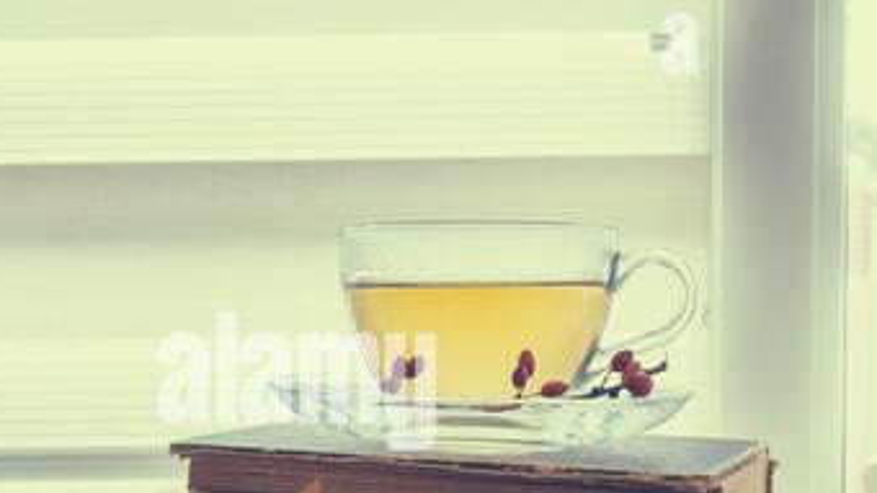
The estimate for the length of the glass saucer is 5 inches.
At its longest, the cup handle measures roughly 2 inches.
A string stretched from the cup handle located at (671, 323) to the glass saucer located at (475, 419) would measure 4 inches.
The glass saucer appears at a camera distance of 33 inches.
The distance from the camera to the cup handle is 35 inches.
